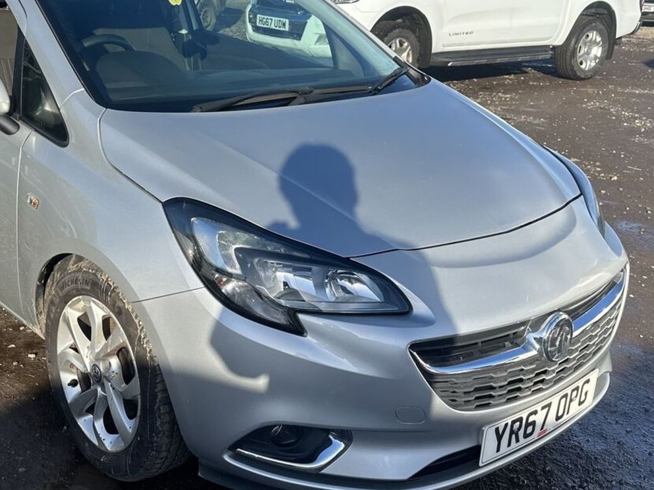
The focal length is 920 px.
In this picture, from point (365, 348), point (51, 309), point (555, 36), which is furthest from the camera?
point (555, 36)

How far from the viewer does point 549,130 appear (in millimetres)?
9076

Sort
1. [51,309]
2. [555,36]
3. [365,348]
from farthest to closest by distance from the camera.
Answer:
[555,36] → [51,309] → [365,348]

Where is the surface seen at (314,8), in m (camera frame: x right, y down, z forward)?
(-0.06, -1.09, 4.21)

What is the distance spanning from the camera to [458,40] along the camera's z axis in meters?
10.6

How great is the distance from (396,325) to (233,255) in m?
0.49

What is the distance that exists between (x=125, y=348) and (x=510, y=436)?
1173 millimetres

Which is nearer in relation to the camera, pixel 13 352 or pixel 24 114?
pixel 24 114

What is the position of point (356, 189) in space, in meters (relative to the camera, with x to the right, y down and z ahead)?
(0.09, -0.17, 2.86)

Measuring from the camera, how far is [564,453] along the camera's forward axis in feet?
11.4

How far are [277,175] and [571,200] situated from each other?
110cm

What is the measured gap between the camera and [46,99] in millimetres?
3072

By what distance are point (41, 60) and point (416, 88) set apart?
1521 mm

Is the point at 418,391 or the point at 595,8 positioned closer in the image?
the point at 418,391

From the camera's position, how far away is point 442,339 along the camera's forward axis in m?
2.53

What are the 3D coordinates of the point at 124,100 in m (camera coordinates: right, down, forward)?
(-0.68, -0.49, 3.05)

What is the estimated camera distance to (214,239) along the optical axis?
258cm

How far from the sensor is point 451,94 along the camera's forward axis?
3.86 metres

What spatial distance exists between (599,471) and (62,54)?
239 centimetres

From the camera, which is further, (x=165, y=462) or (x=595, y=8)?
(x=595, y=8)

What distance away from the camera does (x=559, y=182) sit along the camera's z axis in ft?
11.0

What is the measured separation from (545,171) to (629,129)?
21.3 ft

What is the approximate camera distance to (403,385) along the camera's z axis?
8.23 ft
